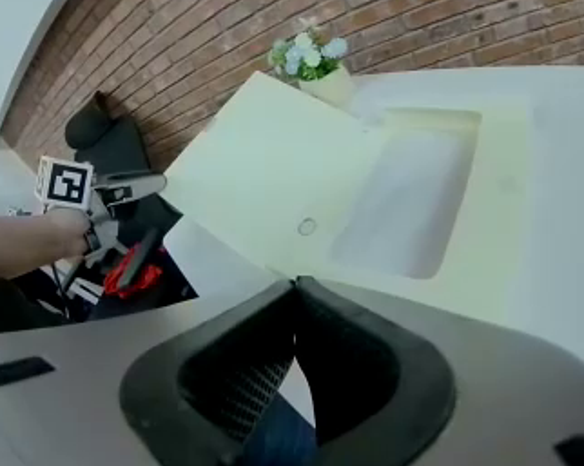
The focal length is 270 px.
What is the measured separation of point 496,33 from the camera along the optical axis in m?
0.527

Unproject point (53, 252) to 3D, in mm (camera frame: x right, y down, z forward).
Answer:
(-341, 51, 339)

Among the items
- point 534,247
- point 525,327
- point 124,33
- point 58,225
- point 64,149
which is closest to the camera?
point 525,327

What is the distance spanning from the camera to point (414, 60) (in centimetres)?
65.7

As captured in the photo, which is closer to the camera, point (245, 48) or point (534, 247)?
point (534, 247)

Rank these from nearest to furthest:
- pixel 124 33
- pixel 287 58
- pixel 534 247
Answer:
pixel 534 247 → pixel 287 58 → pixel 124 33

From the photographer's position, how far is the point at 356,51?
668 mm

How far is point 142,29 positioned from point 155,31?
0.055m

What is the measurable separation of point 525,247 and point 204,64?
37.95 inches

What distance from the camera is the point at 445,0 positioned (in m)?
0.491

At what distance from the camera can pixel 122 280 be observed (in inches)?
32.87

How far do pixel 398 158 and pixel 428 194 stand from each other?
0.090 m

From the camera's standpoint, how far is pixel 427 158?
370 mm

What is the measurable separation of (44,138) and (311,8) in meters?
1.804

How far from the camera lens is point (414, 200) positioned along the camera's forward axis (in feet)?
1.158

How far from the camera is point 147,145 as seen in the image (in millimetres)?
1183

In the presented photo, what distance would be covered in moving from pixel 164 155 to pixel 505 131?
1306mm

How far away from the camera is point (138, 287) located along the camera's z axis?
104.7cm

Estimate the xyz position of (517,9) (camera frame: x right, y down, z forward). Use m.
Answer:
(0.636, -0.554, 0.453)

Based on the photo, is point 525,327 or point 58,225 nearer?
point 525,327

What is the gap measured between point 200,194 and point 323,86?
13.67 inches

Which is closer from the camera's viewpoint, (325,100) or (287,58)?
(287,58)

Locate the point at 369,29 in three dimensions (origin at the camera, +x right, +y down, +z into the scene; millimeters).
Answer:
(221, -549, 605)
